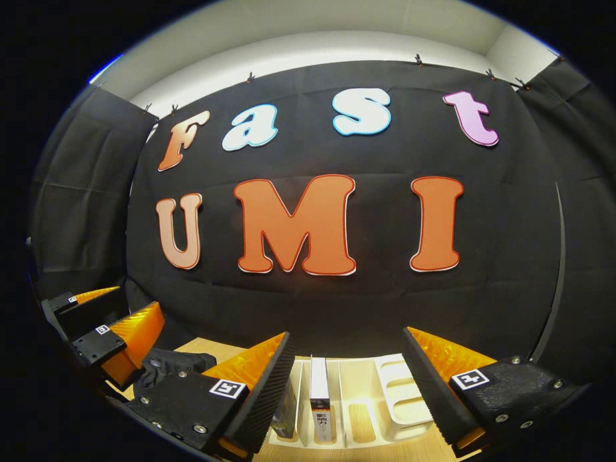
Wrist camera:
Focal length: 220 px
[request] Which is further into the scene, the white-spined book at (320,394) or the spot at (308,122)?
[reply] the spot at (308,122)
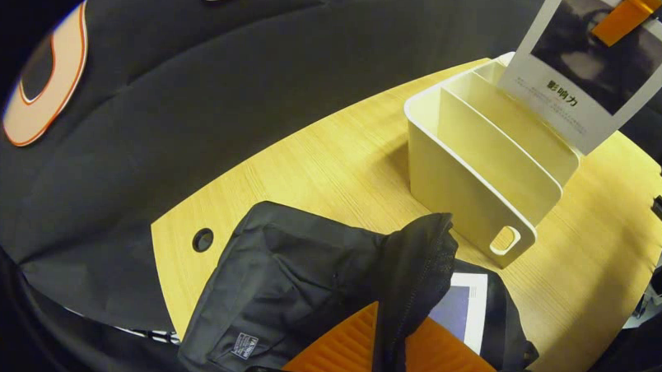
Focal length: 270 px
[request] Which is further into the scene, the white bookshelf at (482,166) or the black schoolbag at (286,290)?
[reply] the white bookshelf
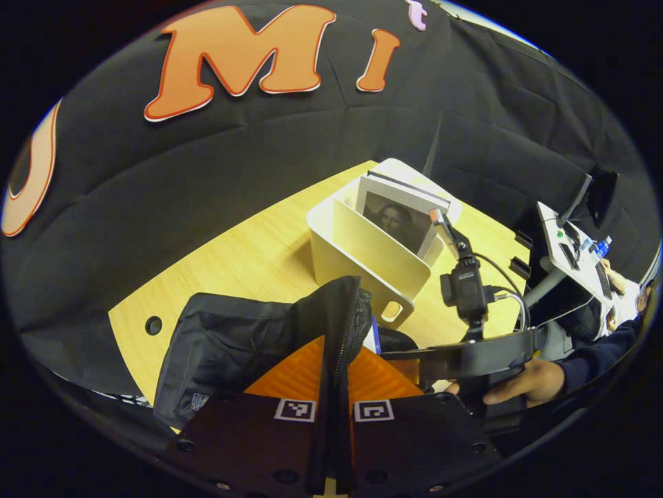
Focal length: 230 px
[request] Which is further into the scene, the black schoolbag at (233,339) or the wooden table at (248,260)?
[reply] the wooden table
